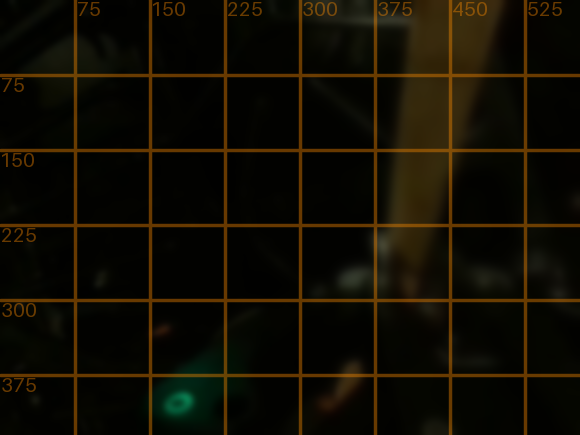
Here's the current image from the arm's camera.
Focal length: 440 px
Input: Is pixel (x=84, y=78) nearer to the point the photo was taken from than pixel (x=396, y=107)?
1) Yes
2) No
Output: 2
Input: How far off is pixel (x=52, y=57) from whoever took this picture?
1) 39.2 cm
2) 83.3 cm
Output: 1
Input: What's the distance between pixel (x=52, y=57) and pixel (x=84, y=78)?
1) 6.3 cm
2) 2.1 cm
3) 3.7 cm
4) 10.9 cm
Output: 3
